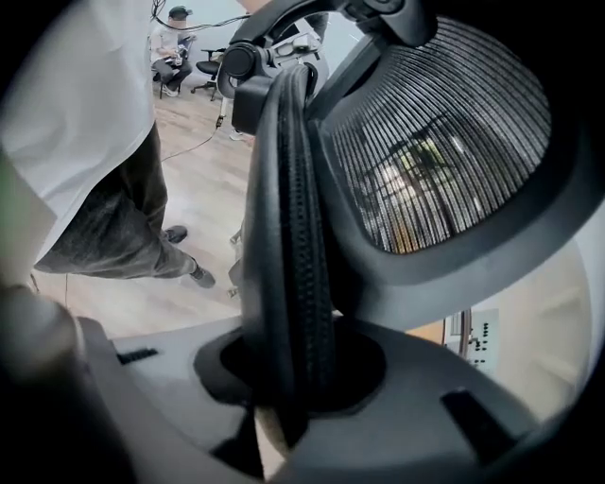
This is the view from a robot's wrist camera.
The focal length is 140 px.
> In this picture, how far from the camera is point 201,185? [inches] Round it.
about 40 in
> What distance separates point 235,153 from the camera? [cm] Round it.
about 125 cm
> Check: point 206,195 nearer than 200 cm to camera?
yes
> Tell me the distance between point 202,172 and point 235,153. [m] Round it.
about 0.41 m
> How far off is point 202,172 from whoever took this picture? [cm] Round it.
about 104 cm
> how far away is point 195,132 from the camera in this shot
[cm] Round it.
about 108 cm
